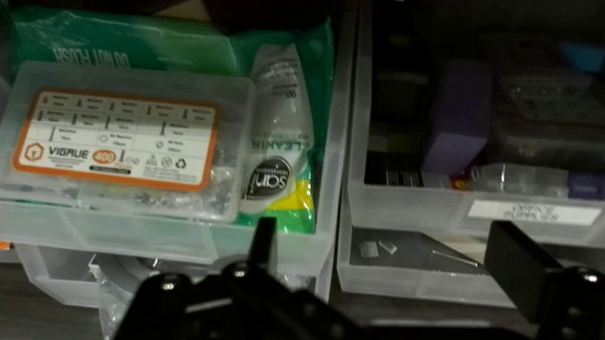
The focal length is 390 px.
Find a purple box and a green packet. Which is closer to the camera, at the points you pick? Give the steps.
Purple box: pixel (457, 115), depth ≈ 32.2 cm
Green packet: pixel (282, 104), depth ≈ 27.8 cm
Comparison: 27.8 < 32.2
Answer: green packet
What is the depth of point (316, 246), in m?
0.281
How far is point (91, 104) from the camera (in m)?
0.283
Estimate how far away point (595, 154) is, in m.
0.332
